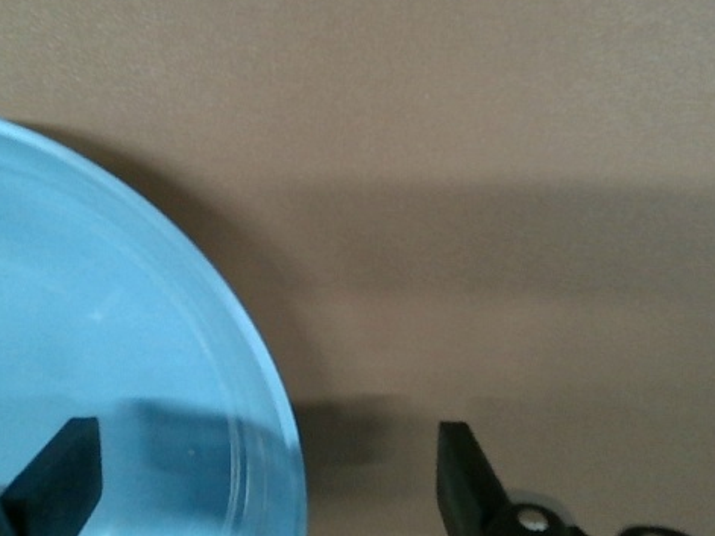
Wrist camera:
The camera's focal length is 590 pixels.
Compute the displacement from the fingertips to the blue plate at column 8, row 342 in the end-effector frame. Use a full sentence. -> Expressed in the hand's own frame, the displacement to the blue plate at column 8, row 342 is 71 millimetres left, 28 millimetres up and 3 millimetres back.
